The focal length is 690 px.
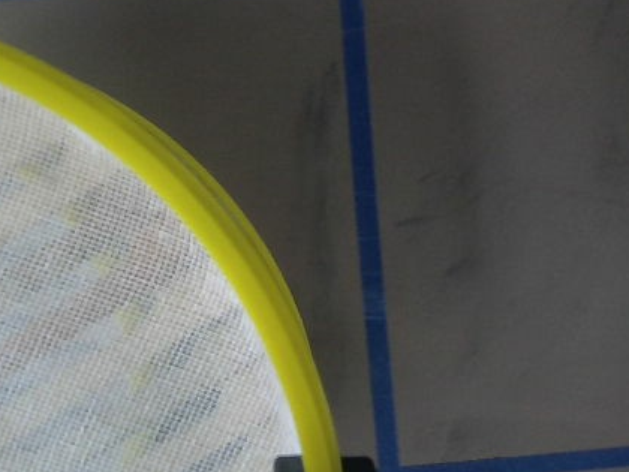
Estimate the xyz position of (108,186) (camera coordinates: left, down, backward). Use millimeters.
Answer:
(47, -11, -157)

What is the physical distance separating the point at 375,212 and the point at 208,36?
109mm

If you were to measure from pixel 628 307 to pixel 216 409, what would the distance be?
0.787 feet

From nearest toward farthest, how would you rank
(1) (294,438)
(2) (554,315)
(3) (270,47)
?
(1) (294,438) < (3) (270,47) < (2) (554,315)

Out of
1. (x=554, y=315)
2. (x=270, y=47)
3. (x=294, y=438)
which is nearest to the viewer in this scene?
(x=294, y=438)

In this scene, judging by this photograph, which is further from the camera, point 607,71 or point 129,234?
point 607,71

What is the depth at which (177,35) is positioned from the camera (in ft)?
1.00

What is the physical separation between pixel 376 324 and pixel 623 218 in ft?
0.41

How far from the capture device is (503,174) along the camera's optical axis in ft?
1.06

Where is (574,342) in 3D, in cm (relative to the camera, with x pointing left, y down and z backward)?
(-12.2, 5.0, -33.2)

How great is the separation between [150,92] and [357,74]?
0.306ft

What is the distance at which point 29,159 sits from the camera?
6.18 inches

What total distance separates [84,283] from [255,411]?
5.1 cm

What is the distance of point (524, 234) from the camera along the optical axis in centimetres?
32.6

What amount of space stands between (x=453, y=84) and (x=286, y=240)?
4.05 inches

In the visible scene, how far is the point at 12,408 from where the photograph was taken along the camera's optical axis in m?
0.17

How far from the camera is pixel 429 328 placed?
12.86 inches

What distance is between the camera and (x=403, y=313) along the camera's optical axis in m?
0.33

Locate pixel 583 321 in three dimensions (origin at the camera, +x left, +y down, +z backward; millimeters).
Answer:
(-126, 40, -331)

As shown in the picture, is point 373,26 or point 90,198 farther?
point 373,26

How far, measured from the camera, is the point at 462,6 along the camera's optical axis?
0.31 metres

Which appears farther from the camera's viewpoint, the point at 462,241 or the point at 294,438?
the point at 462,241

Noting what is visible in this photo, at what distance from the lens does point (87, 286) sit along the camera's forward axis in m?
0.16
